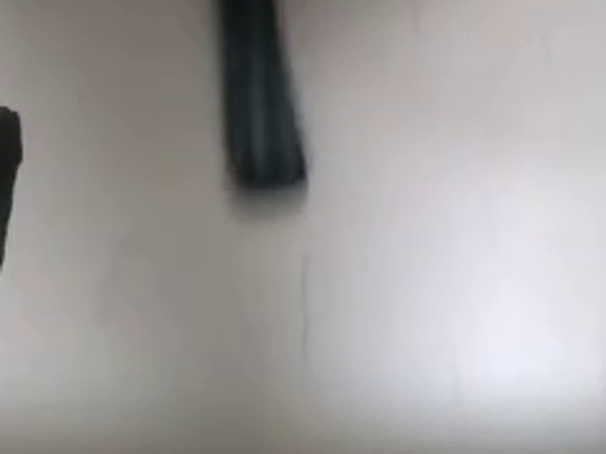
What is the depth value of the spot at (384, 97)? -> 23.1cm
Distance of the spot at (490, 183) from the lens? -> 23.9cm
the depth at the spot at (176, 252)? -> 23.2cm
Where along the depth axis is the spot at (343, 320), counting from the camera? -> 24.2cm
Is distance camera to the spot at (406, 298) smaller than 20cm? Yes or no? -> no
